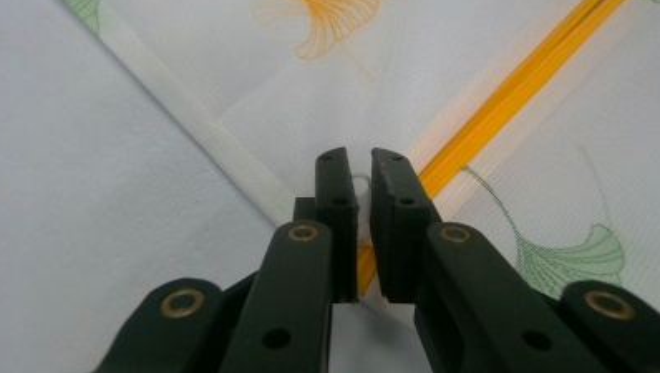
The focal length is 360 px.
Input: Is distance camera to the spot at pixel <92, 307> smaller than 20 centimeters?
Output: yes
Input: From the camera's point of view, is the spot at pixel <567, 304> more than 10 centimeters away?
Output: no
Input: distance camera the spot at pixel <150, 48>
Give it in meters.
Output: 0.140 meters
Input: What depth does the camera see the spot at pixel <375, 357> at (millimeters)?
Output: 112 millimeters
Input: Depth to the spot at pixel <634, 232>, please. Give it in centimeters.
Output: 12.1 centimeters
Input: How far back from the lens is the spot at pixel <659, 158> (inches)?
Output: 5.0 inches
